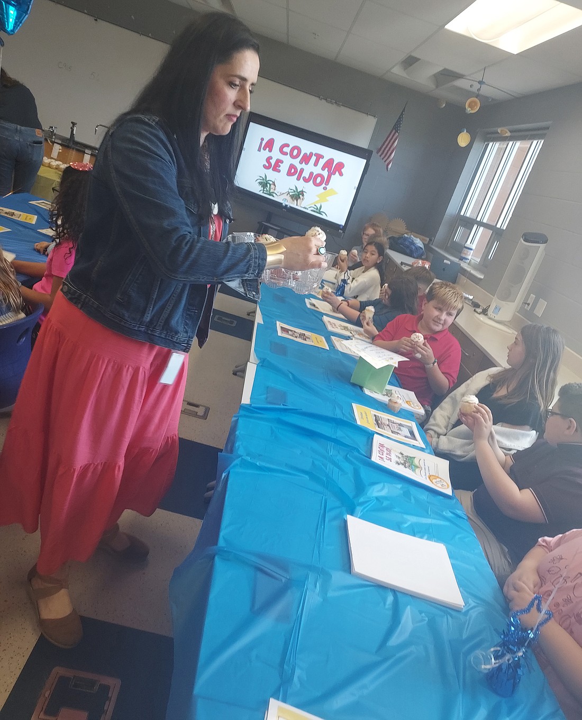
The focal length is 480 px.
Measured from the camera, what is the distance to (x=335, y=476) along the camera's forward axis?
4.37 feet

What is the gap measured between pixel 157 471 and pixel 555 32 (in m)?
3.58

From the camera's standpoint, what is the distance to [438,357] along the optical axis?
98.3 inches

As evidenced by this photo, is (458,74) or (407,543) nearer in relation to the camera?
(407,543)

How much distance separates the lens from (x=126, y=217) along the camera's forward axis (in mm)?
926

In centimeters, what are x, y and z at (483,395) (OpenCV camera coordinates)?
(79, 15, 198)

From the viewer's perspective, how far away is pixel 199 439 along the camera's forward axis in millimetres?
2469

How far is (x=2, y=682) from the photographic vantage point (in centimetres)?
118

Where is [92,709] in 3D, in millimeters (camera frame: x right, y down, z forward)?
(-478, 844, 1167)

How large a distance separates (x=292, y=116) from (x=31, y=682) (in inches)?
240

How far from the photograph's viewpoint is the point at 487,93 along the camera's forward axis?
491 centimetres

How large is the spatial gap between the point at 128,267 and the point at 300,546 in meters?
0.69

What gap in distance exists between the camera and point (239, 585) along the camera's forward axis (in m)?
0.89

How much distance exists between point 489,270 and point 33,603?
417 cm

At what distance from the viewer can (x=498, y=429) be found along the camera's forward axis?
5.57ft

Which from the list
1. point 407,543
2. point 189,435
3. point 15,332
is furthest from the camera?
point 189,435

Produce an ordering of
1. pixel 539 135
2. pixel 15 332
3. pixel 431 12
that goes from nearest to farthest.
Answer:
pixel 15 332 → pixel 431 12 → pixel 539 135

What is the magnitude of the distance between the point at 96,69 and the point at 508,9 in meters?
4.74

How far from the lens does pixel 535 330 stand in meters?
1.88

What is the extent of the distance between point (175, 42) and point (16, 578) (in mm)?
1504

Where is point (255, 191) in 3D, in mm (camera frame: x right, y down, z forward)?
(-451, -2158, 6203)

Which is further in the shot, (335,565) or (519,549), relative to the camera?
(519,549)

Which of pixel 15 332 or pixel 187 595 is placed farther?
pixel 15 332
